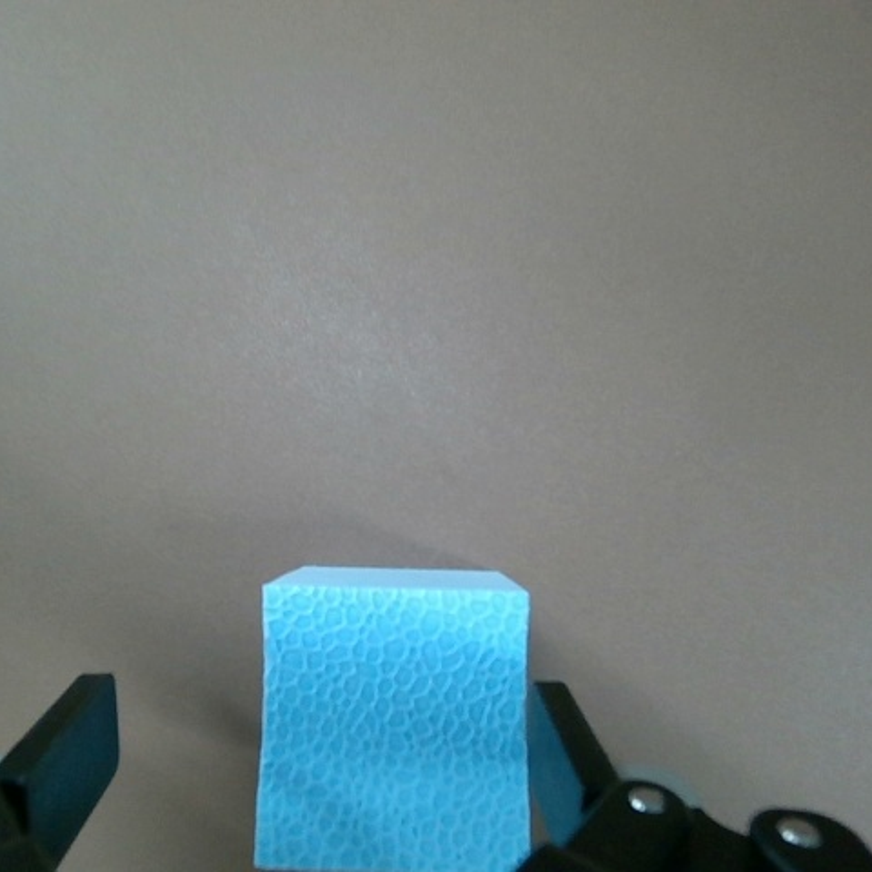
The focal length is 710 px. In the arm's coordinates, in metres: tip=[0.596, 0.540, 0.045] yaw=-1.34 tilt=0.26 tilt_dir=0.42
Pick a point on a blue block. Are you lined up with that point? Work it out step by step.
Blue block: pixel (396, 718)
Going straight down, the gripper lands at: (328, 694)
Offset right in the image ≈ 0.016 m
Offset up in the image ≈ -0.004 m
Image right, in the arm's axes = (cos(yaw), sin(yaw)) = (cos(-1.34), sin(-1.34)) = (0.229, -0.973)
Image up, in the arm's axes = (-sin(yaw), cos(yaw)) = (0.973, 0.229)
Move = offset right × image right + offset up × image up = 0.016 × (0.229, -0.973) + (-0.004) × (0.973, 0.229) = (0.000, -0.016) m
New position = tip + move = (0.596, 0.540) + (0.000, -0.016) = (0.596, 0.524) m
Distance to move = √(0.000² + (-0.016)²) = 0.016 m
Lined up (within 0.02 m)? 0.016 < 0.02, so yes
